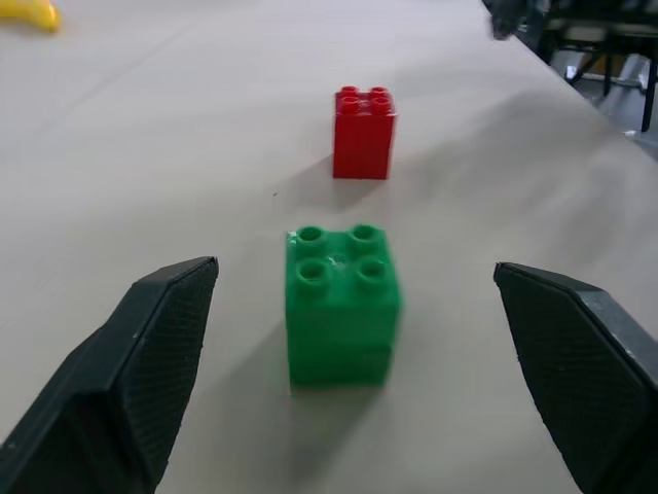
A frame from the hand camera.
Is point column 135, row 439 or is point column 521, row 325 the farther one from the camera? Answer in JSON.
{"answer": "point column 521, row 325"}
Is point column 449, row 190 or is point column 204, row 322 the farther one from the camera? Answer in JSON.
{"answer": "point column 449, row 190"}
Is point column 562, row 172 or is point column 397, row 293 the farther one from the camera? Answer in JSON.
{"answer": "point column 562, row 172"}
How far into the scene is point column 572, row 155, counting from the camera (inches)? Answer in JSON.
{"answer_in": 10.0}
For the log: distance between point column 572, row 155 and point column 204, row 322 (inches)? Answer in JSON.
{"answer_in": 10.0}
